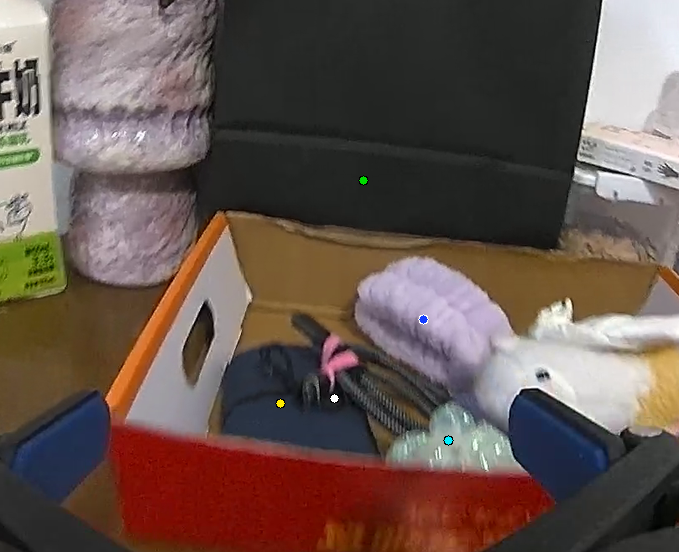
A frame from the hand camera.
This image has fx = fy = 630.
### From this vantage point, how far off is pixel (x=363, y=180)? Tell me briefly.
0.423 meters from the camera.

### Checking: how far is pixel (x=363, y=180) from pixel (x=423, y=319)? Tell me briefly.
About 0.108 meters.

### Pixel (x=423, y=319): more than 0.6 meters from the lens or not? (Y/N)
N

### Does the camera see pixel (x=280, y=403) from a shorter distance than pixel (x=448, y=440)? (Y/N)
N

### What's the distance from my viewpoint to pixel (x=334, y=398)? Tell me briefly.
Its depth is about 0.298 meters.

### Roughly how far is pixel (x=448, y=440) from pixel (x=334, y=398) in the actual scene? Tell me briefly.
Approximately 0.065 meters.

